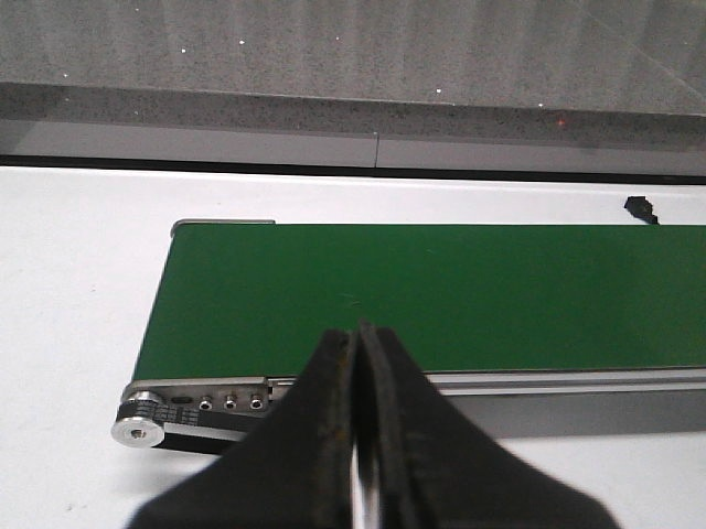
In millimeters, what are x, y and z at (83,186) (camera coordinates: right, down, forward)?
(-285, -56, 574)

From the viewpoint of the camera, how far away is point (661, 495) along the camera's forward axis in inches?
13.74

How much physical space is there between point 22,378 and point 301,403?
1.253 ft

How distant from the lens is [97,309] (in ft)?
1.443

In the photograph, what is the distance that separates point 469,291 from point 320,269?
0.109 metres

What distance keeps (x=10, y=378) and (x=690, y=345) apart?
46.6 centimetres

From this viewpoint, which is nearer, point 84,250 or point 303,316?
point 303,316

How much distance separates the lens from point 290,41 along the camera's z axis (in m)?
0.691

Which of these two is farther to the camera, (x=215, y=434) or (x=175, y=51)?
(x=175, y=51)

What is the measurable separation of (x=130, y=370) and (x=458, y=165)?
0.413 meters

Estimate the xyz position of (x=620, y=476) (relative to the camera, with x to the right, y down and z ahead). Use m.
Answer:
(0.175, 0.155, 0.357)

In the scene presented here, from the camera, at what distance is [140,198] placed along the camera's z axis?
564 mm

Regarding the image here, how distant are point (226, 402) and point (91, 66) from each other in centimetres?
43.8

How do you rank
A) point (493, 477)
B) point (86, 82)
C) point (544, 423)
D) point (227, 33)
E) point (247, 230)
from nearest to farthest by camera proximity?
point (493, 477)
point (544, 423)
point (247, 230)
point (86, 82)
point (227, 33)

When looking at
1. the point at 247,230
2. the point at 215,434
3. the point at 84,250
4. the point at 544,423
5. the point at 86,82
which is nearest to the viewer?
the point at 215,434

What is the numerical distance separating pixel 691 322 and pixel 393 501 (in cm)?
38.4

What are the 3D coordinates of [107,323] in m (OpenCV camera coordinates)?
(-0.194, 0.066, 0.429)

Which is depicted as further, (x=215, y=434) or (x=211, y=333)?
(x=211, y=333)

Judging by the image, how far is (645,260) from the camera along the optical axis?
0.428 meters

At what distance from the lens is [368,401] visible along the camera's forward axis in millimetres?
104

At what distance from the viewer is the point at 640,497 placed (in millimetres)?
347

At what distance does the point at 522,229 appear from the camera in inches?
17.74

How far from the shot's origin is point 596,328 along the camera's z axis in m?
0.367
